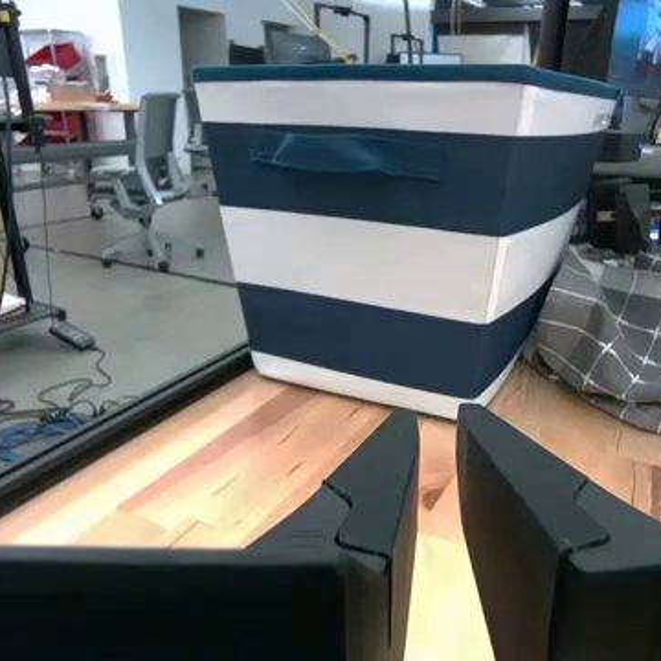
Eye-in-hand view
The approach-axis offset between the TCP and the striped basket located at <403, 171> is 12.4 in.
